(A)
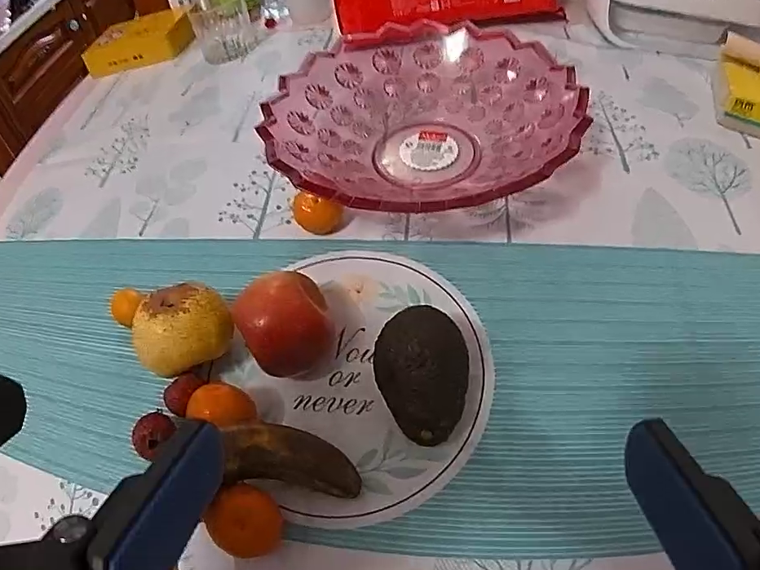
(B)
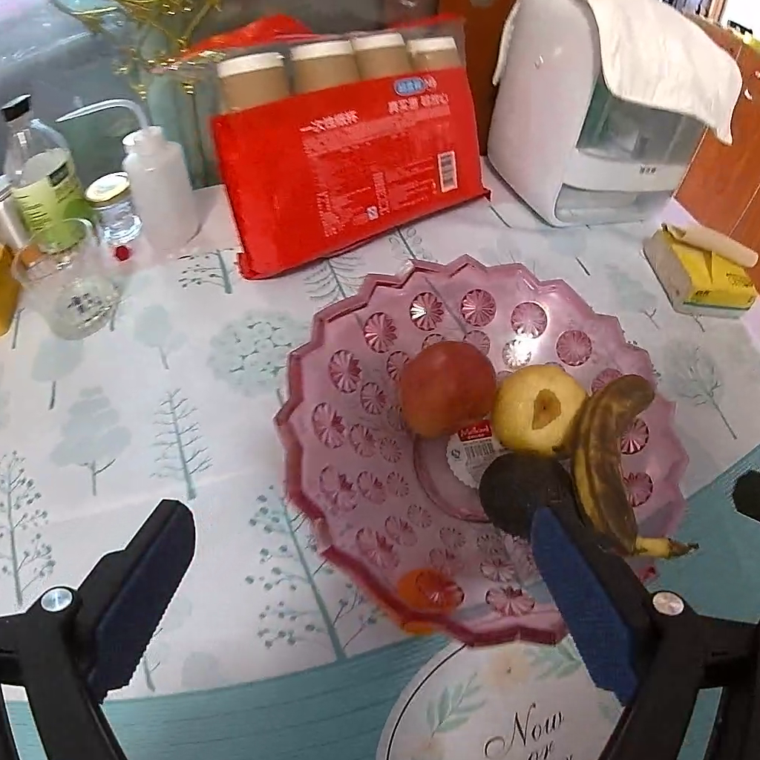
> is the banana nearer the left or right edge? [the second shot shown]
right
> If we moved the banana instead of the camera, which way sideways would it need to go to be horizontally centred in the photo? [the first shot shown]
right
